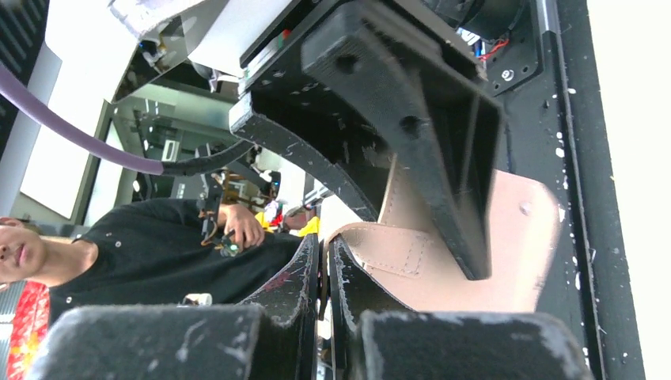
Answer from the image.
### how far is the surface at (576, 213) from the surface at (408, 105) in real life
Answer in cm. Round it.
Somewhere around 30 cm.

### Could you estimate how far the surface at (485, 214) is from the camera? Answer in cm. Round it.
Roughly 15 cm from the viewpoint.

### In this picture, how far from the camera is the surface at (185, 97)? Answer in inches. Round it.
Approximately 188 in.

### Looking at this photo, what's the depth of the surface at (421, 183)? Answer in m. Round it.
Depth: 0.13 m.

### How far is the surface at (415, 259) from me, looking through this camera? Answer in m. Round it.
The surface at (415, 259) sits about 0.15 m away.

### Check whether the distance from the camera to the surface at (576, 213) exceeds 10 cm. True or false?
true

